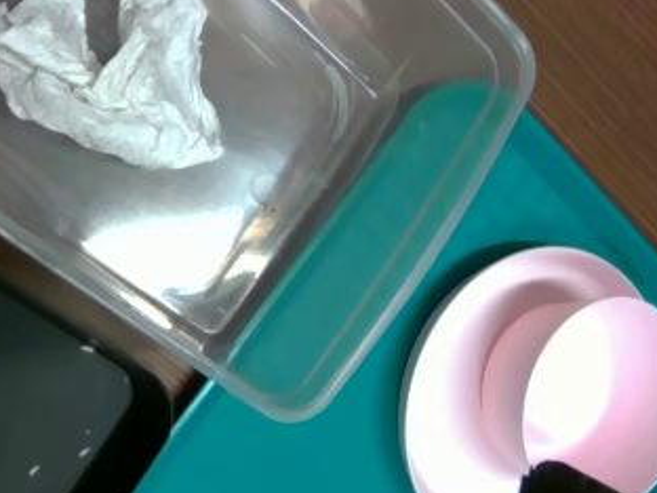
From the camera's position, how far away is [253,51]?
0.346 m

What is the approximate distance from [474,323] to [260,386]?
17.0 centimetres

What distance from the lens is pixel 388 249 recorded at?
0.295 m

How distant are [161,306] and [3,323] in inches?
3.00

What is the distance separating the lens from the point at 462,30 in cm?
29.9

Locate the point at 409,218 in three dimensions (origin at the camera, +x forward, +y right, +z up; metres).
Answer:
(0.300, 0.032, 0.012)

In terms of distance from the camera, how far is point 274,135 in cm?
35.4

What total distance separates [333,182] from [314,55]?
0.066 meters

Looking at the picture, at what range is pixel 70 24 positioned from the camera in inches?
11.25

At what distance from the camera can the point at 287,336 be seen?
1.043ft

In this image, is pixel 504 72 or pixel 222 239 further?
pixel 222 239

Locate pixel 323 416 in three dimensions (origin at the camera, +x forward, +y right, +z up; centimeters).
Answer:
(37.9, -0.4, -9.3)

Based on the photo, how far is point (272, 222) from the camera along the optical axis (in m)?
0.356

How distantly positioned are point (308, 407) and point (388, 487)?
171mm

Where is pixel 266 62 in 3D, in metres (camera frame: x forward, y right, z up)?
(0.350, -0.032, 0.094)

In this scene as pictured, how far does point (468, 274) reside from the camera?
1.371ft

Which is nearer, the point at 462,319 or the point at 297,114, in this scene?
the point at 297,114

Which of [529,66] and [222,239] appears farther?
[222,239]

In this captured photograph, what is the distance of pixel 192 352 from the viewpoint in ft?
0.850

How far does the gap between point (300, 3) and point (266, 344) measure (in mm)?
172

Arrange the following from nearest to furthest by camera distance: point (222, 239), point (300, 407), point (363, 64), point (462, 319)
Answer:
point (300, 407) < point (222, 239) < point (363, 64) < point (462, 319)

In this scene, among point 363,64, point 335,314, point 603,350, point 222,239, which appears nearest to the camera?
point 335,314

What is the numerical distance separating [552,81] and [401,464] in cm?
24.5
